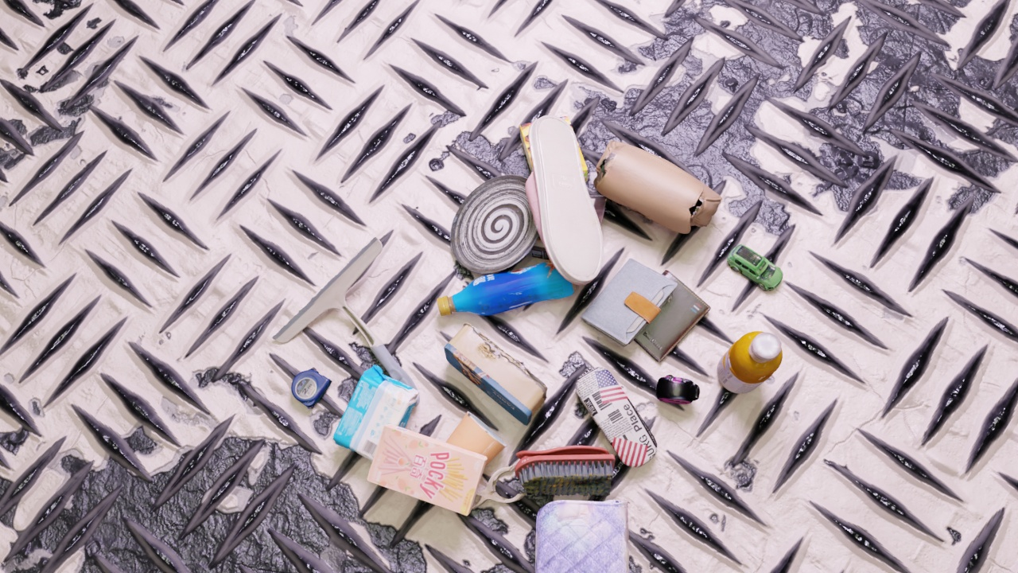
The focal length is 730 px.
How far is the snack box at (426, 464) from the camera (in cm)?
105.1
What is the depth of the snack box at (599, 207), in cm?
119.9
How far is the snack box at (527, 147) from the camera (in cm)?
122.6
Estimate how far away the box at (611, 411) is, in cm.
111.3
